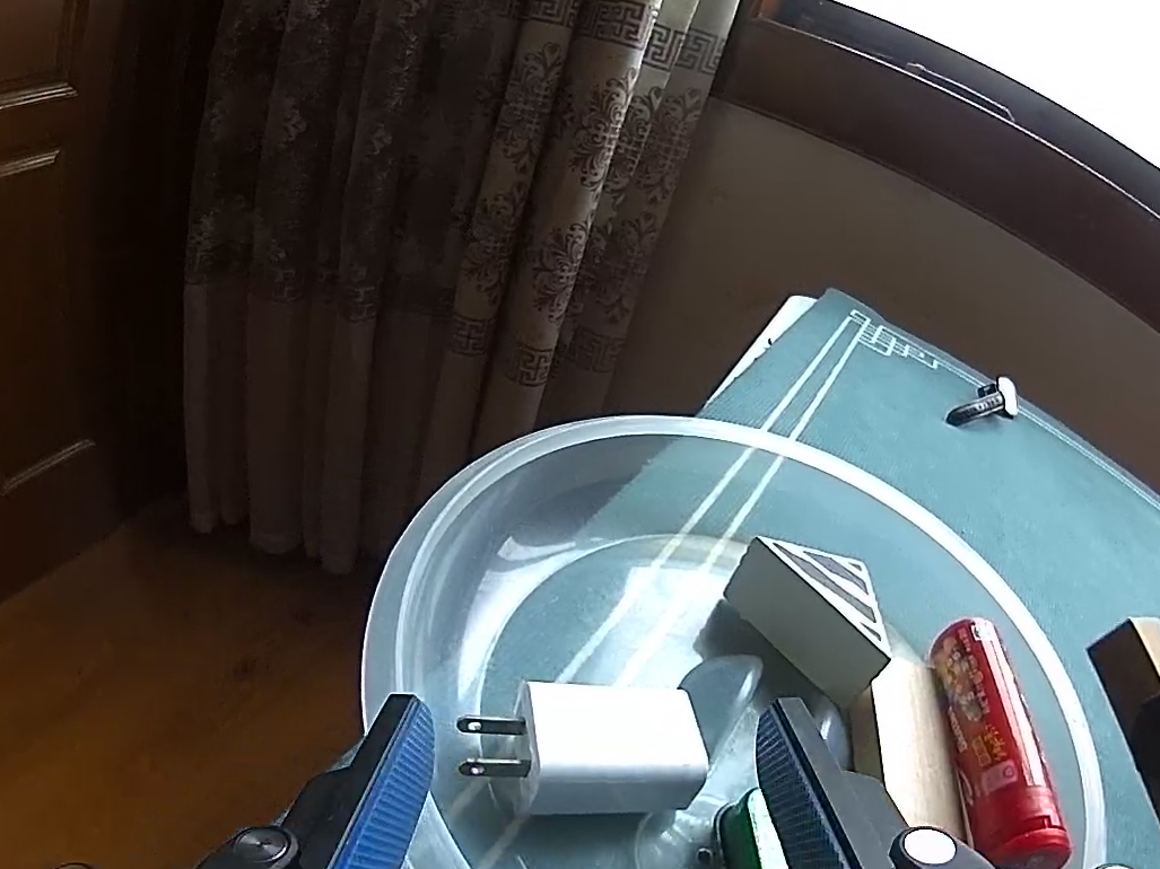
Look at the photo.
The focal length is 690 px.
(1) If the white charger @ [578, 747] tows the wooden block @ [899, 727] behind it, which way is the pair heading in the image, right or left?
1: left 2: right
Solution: 1
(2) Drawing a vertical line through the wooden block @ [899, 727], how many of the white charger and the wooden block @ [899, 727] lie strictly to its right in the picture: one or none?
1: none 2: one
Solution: 1
